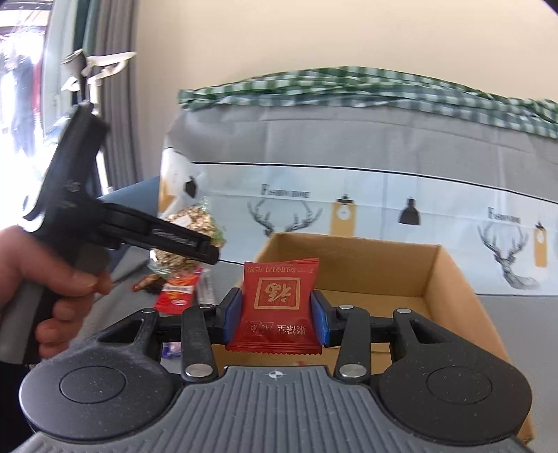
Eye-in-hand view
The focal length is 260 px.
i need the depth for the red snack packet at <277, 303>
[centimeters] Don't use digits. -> thirteen centimetres
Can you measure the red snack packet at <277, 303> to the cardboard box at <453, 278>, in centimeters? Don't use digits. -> thirty centimetres
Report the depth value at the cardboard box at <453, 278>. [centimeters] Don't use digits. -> thirty centimetres
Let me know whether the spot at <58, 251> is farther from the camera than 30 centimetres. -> no
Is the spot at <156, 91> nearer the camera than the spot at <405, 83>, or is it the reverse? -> the spot at <405, 83>
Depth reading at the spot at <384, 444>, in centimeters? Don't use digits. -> three centimetres
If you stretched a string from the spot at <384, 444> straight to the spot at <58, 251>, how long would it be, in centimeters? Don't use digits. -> nineteen centimetres
